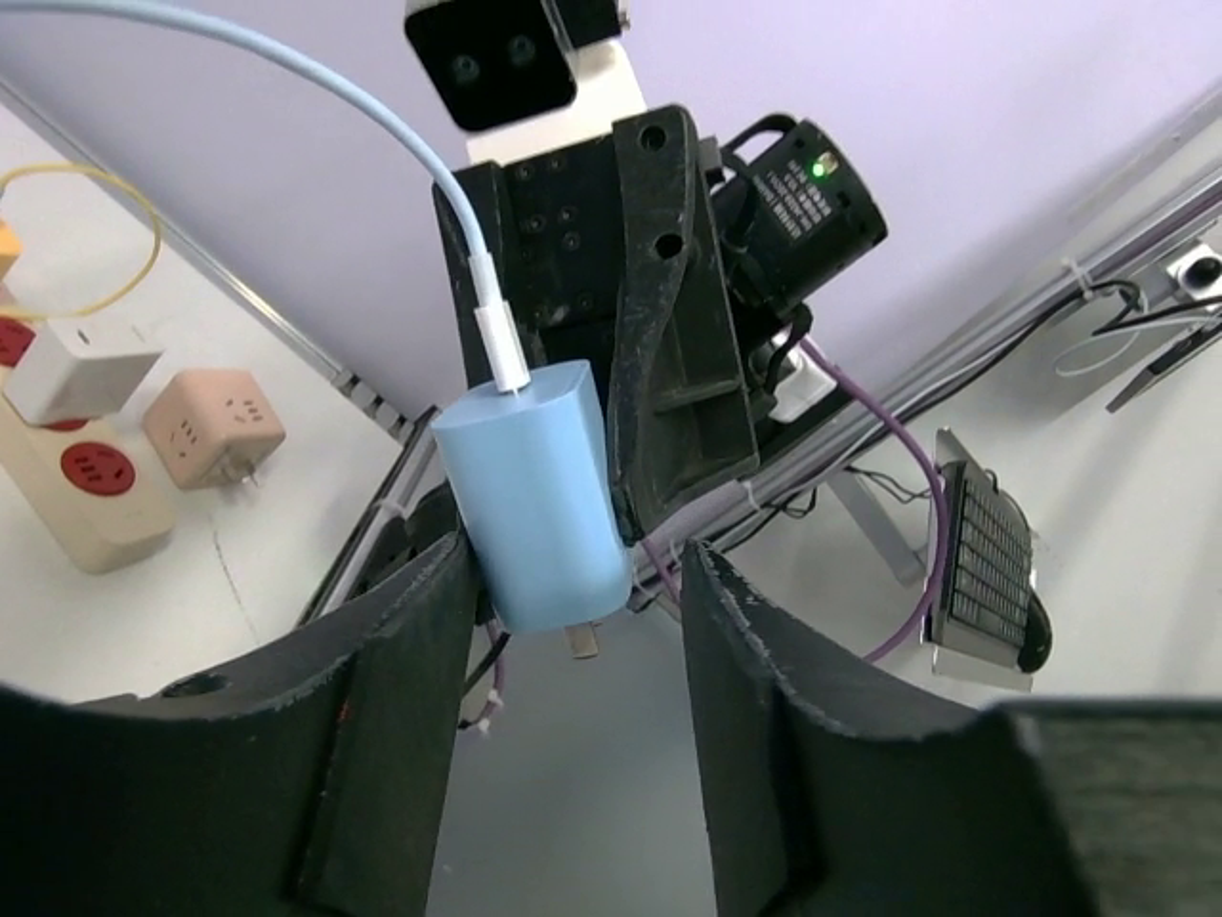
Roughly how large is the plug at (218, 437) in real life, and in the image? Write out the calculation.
Physical size ≈ 8.0 cm
Edges: (180, 372), (243, 479)
Apparent size = √((243 − 180)² + (479 − 372)²) = 124 px
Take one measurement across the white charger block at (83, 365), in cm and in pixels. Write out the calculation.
Physical size ≈ 6.8 cm
Edges: (39, 425), (115, 322)
Apparent size = √((115 − 39)² + (425 − 322)²) = 128 px
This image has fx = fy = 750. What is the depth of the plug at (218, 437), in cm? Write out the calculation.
Depth = focal length × physical size / apparent size = 750 × 8.0 / 124 = 48.4 cm
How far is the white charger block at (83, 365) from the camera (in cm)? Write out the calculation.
Depth = focal length × physical size / apparent size = 750 × 6.8 / 128 = 39.8 cm
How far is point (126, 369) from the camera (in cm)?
41.0
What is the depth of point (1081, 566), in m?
0.950
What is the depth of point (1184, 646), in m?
1.007
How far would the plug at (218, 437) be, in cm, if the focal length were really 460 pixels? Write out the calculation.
Depth = focal length × physical size / apparent size = 460 × 8.0 / 124 = 29.7 cm
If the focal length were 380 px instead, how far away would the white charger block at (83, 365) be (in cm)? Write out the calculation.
Depth = focal length × physical size / apparent size = 380 × 6.8 / 128 = 20.2 cm
